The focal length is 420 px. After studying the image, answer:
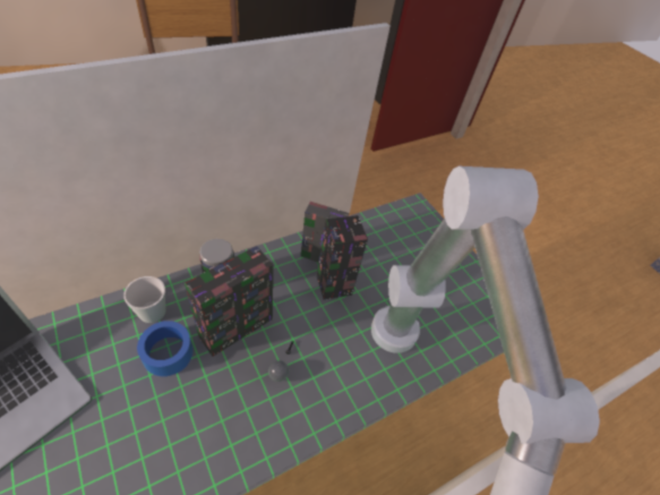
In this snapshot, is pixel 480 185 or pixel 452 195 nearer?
pixel 480 185

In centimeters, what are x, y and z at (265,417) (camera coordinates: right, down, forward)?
(-12.8, 33.8, 82.7)

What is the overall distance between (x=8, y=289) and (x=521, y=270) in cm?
138.3

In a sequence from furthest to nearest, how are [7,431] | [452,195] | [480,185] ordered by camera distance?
[7,431] > [452,195] > [480,185]

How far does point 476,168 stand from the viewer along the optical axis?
548 mm

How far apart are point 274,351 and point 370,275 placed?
1.053 ft

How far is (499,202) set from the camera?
0.526 meters

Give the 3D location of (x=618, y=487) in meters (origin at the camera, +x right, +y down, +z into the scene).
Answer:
(1.035, 0.862, 1.514)

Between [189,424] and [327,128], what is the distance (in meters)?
0.976

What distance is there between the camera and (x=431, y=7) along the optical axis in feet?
6.701

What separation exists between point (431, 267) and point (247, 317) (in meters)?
0.403

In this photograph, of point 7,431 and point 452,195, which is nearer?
point 452,195

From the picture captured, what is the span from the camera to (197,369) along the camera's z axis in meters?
0.871

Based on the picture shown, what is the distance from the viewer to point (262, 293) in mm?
854

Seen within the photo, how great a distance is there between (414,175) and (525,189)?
203.1 centimetres

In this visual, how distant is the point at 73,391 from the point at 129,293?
21.3 cm

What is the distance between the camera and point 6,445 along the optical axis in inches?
28.74

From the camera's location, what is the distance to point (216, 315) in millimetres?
792

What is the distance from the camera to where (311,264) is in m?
1.084

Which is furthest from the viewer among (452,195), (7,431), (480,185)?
(7,431)

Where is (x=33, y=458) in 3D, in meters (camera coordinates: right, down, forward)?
(-0.529, 0.376, 0.733)

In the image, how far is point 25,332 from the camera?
849 mm
